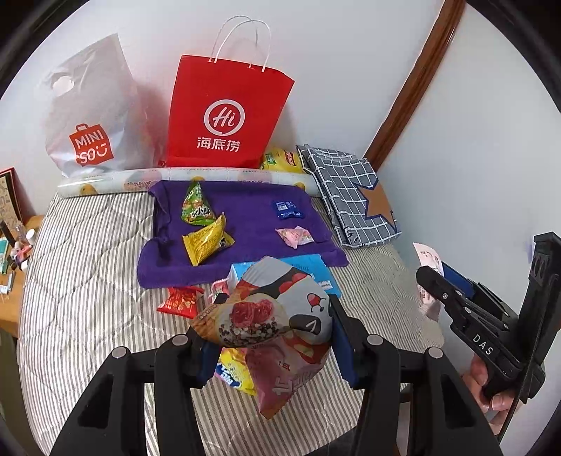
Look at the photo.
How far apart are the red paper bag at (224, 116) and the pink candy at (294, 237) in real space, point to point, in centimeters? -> That's roughly 28 cm.
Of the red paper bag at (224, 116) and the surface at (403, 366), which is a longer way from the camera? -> The red paper bag at (224, 116) is more distant.
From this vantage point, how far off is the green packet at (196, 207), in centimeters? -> Its depth is about 36 cm.
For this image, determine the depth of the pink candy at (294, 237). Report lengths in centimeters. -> Somewhere near 41 cm.
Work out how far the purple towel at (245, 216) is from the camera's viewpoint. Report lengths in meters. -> The camera is 0.43 m from the purple towel at (245, 216).
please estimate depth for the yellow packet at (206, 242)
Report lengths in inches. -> Roughly 12 in from the viewpoint.
